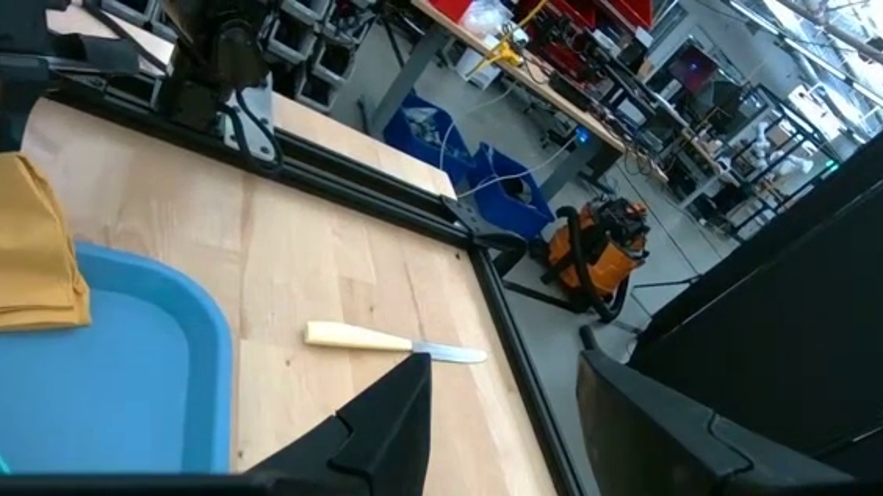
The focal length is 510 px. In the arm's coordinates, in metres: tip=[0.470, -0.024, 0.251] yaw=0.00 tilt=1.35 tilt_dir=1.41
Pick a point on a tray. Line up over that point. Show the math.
Tray: at (100, 398)
Going straight down, the gripper lands: below the image
Offset right in the image: about -0.096 m
Offset up in the image: about 0.119 m
Image right, in the arm's axes = (cos(yaw), sin(yaw)) = (cos(0.00), sin(0.00)) = (1.000, 0.000)
Image up, in the arm's axes = (-sin(yaw), cos(yaw)) = (0.000, 1.000)
Move = offset right * image right + offset up * image up = -0.096 * (1.000, 0.000) + 0.119 * (0.000, 1.000) = (-0.096, 0.119) m
Goal = tip + move = (0.470, -0.024) + (-0.096, 0.119) = (0.374, 0.095) m
Length of the move = sqrt((-0.096)^2 + 0.119^2) = 0.153 m
Lined up already (within 0.02 m)? 0.153 >= 0.02, so no
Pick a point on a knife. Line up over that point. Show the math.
Knife: at (327, 334)
Going straight down, the gripper lands: below the image
Offset right in the image: about 0.019 m
Offset up in the image: about 0.239 m
Image right, in the arm's axes = (cos(yaw), sin(yaw)) = (cos(0.00), sin(0.00)) = (1.000, 0.000)
Image up, in the arm's axes = (-sin(yaw), cos(yaw)) = (0.000, 1.000)
Move = offset right * image right + offset up * image up = 0.019 * (1.000, 0.000) + 0.239 * (0.000, 1.000) = (0.019, 0.239) m
Goal = tip + move = (0.470, -0.024) + (0.019, 0.239) = (0.489, 0.215) m
Length of the move = sqrt(0.019^2 + 0.239^2) = 0.240 m
Lined up already (within 0.02 m)? 0.240 >= 0.02, so no
